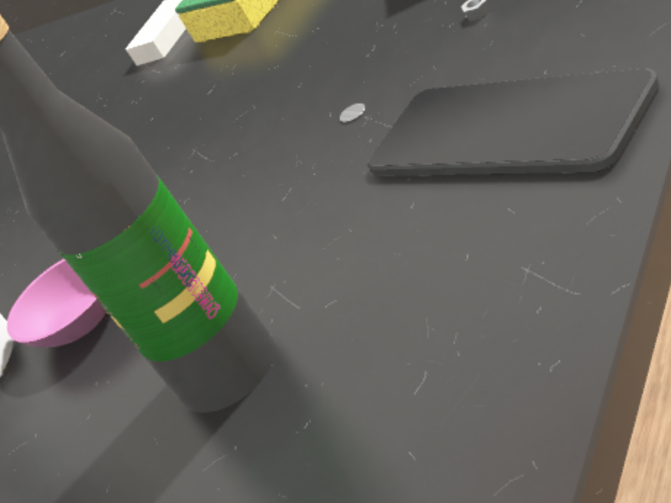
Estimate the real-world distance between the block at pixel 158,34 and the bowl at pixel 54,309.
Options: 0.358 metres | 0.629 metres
0.358 metres
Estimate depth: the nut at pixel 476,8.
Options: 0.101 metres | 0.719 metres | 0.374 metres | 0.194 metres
0.719 metres
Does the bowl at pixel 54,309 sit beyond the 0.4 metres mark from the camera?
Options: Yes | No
Yes
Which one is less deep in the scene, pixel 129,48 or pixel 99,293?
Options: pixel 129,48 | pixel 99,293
pixel 99,293
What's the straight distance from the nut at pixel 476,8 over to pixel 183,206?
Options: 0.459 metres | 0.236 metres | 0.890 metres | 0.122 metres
0.236 metres
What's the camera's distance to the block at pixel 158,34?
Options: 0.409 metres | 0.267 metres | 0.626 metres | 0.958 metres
0.958 metres
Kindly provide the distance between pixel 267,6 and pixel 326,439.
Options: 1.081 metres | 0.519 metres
0.519 metres
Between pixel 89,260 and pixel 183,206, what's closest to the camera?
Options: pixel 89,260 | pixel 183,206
pixel 89,260
